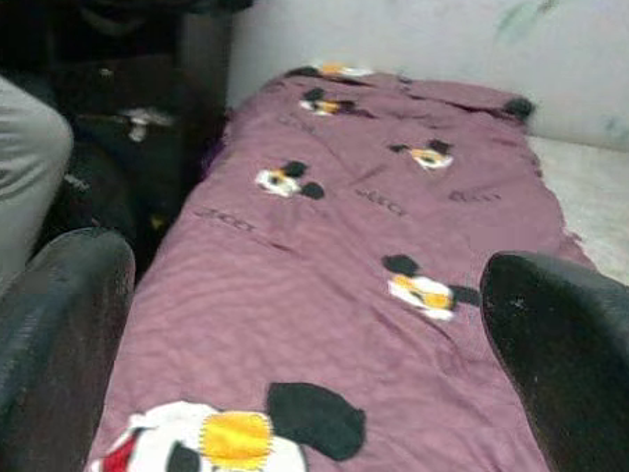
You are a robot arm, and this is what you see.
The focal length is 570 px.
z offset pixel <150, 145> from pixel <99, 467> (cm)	77
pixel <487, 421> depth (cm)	59
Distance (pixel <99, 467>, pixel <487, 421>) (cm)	38
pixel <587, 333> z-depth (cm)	8
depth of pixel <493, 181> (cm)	111
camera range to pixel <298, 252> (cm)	82
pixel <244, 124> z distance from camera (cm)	125
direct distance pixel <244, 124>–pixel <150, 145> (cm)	22
